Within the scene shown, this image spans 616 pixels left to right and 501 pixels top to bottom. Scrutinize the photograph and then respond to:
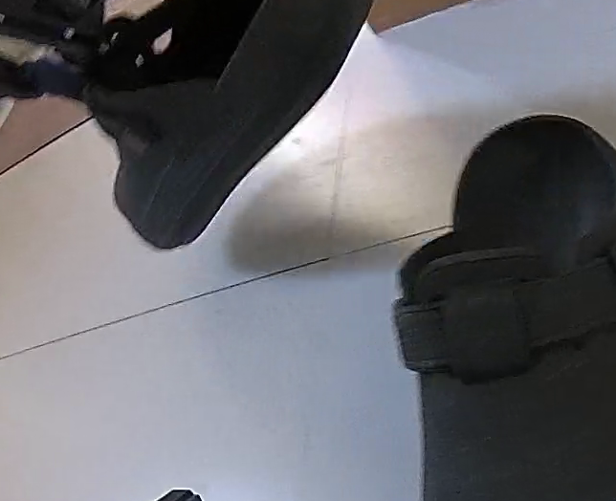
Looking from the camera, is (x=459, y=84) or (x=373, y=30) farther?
(x=373, y=30)

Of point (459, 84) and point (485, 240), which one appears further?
point (459, 84)

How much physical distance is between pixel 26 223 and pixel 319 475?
521mm

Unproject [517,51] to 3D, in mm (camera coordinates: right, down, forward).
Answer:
(137, -137, 452)

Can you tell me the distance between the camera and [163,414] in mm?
440

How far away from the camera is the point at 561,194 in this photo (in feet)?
1.06

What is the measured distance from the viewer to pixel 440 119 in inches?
17.82

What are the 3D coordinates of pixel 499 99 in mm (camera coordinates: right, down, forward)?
(119, -98, 434)

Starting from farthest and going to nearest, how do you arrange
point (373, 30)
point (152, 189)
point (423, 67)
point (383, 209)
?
point (373, 30), point (423, 67), point (383, 209), point (152, 189)

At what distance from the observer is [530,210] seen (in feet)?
1.08

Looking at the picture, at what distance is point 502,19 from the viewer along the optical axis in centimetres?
48.1

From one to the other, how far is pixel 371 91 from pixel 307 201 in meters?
0.10

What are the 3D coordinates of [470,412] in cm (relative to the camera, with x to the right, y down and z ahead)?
(5.6, 5.6, 23.8)

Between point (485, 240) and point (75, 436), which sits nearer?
point (485, 240)

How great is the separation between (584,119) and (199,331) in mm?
276

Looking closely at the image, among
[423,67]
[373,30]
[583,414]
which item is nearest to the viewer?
[583,414]

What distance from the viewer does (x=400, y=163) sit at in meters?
0.45

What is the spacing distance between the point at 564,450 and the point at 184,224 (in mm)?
203

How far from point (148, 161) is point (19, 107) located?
31.77 inches

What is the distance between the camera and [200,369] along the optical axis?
0.44 m

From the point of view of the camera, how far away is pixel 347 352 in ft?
1.26

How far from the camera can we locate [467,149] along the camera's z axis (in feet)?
1.39

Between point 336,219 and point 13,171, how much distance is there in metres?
0.58
